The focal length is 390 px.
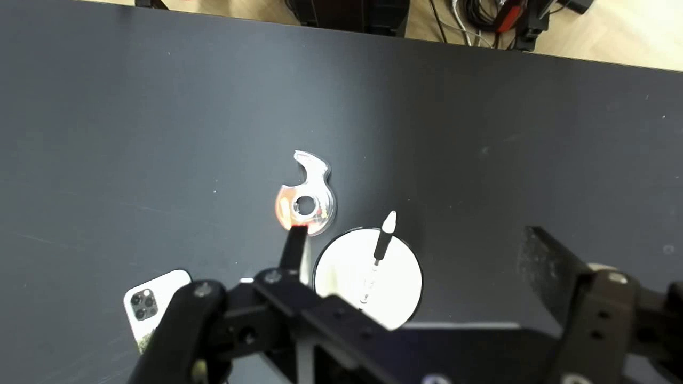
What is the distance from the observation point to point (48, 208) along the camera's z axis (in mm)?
459

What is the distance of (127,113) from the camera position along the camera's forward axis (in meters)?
0.470

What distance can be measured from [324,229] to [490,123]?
0.221 metres

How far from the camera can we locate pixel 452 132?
17.40 inches

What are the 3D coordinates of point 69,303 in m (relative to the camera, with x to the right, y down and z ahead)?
(-0.309, 0.124, 0.442)

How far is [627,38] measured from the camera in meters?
1.253

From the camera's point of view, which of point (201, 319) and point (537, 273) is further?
point (537, 273)

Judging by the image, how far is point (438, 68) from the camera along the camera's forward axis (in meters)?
0.453

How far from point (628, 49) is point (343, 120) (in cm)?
126.5

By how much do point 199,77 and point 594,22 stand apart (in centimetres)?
133.1

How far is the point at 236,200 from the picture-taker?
44.7 centimetres

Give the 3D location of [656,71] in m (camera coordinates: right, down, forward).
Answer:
(0.348, -0.137, 0.436)

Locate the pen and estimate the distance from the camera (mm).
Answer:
(382, 246), 346 mm

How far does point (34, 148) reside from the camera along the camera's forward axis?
0.471 m

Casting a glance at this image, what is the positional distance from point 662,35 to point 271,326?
1.628 meters

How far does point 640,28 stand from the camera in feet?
4.112

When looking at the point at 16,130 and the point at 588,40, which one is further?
the point at 588,40

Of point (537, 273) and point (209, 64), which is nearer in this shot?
point (537, 273)
